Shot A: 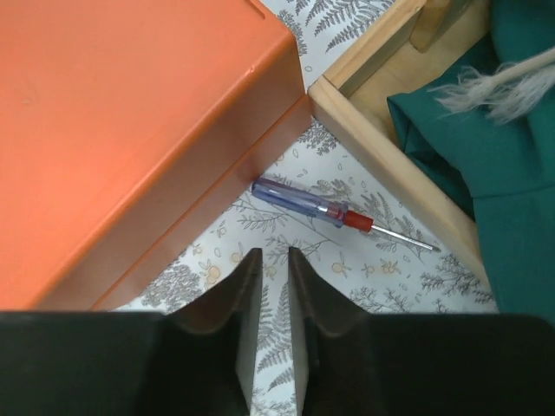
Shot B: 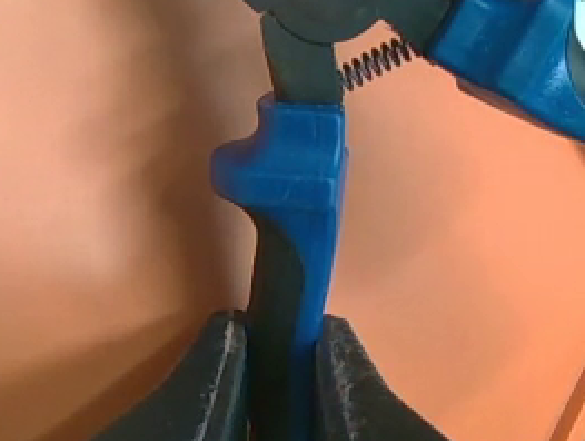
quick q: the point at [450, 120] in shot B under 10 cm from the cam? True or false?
False
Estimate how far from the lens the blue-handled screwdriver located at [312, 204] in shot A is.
Close to 27.8 cm.
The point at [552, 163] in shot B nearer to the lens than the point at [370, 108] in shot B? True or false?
False
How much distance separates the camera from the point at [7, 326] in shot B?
About 12.6 cm.
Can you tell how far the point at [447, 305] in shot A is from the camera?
The point at [447, 305] in shot A sits about 27.4 cm away.
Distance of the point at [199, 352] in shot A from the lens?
Estimated at 4.6 cm.
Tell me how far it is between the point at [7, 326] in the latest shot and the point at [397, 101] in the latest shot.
Estimated: 8.7 cm.
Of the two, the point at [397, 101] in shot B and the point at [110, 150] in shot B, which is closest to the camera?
Pretty sure it's the point at [110, 150] in shot B.
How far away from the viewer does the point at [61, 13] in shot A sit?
17.1 cm from the camera.
